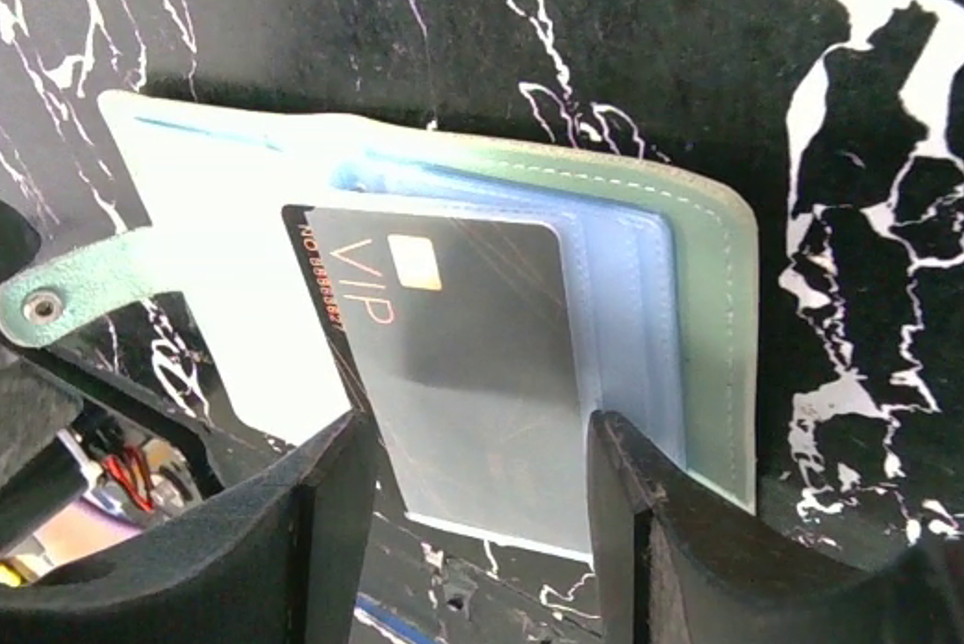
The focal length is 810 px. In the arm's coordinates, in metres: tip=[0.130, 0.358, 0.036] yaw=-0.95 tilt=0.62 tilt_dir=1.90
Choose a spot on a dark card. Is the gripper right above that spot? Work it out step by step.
Dark card: pixel (438, 286)
Going straight down, the gripper lands at: (502, 400)
Gap right in the image ~ -0.011 m
Gap up in the image ~ 0.024 m
Image right, in the arm's axes = (cos(yaw), sin(yaw)) = (cos(-0.95), sin(-0.95)) = (0.582, -0.813)
Image up, in the arm's axes = (-sin(yaw), cos(yaw)) = (0.813, 0.582)
Move = gap right * image right + gap up * image up = -0.011 * (0.582, -0.813) + 0.024 * (0.813, 0.582) = (0.013, 0.023) m
New position = tip + move = (0.130, 0.358) + (0.013, 0.023) = (0.143, 0.381) m
Distance to move = sqrt(0.013**2 + 0.023**2) = 0.026 m
Lined up (within 0.02 m)? 0.026 >= 0.02, so no
